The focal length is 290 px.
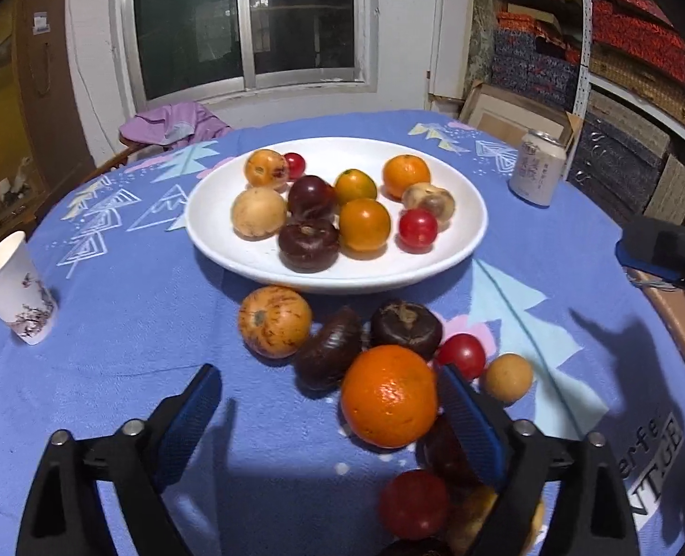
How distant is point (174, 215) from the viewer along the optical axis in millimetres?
270

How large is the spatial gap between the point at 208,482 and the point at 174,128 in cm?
104.6

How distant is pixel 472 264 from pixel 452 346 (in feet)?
0.34

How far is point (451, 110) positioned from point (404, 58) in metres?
0.40

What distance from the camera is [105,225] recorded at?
10.54 inches

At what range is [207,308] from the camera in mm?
181

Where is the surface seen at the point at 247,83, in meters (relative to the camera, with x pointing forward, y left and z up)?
(1.079, 0.424, 0.910)

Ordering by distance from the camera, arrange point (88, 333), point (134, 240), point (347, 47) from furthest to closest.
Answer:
point (347, 47), point (134, 240), point (88, 333)

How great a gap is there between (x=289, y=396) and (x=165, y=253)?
0.18m

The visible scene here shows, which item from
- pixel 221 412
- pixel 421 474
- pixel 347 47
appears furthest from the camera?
pixel 347 47

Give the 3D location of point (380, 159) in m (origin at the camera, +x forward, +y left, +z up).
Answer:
(0.320, -0.045, 0.139)

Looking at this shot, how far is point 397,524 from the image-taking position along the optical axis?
7.8 centimetres

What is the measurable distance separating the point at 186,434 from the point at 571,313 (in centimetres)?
26.2

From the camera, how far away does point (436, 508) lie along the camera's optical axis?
0.258ft

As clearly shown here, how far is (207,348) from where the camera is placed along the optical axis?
15.9 centimetres

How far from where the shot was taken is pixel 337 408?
0.14m

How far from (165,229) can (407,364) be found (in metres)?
0.26

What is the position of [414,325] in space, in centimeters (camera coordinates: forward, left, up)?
(15.1, -3.8, -2.5)

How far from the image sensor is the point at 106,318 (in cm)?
17.0

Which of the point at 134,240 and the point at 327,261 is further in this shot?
the point at 134,240

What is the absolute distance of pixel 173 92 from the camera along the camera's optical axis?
995mm

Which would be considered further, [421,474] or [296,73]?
[296,73]

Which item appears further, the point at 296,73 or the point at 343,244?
the point at 296,73
